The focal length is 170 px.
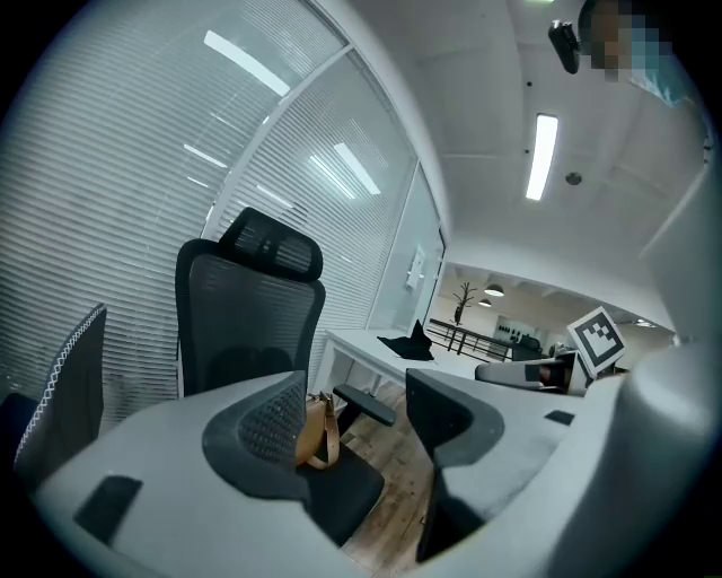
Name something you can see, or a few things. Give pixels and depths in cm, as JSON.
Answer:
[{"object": "bag", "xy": [316, 429], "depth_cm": 41.3}]

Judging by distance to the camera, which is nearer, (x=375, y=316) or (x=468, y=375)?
(x=468, y=375)

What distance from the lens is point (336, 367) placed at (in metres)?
1.137

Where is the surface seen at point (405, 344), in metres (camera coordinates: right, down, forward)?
(0.291, 0.366, 1.055)

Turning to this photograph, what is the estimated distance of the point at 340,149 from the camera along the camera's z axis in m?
0.719

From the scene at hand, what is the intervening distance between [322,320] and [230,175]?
76.8 centimetres

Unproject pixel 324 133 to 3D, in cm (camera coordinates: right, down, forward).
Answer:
(-16.9, -72.1, 62.2)

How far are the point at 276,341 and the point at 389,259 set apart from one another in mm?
1029

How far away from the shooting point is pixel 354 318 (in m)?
1.155

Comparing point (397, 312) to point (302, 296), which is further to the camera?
point (397, 312)

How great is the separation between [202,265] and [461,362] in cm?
147.4

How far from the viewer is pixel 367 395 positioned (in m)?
0.588

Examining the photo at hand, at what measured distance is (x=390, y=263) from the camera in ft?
4.511

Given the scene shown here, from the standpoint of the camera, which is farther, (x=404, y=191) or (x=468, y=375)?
(x=404, y=191)

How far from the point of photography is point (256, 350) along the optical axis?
47.5cm

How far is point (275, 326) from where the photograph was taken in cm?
54.5

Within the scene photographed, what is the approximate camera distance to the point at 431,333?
10.971ft

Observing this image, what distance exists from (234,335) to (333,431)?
1.366ft
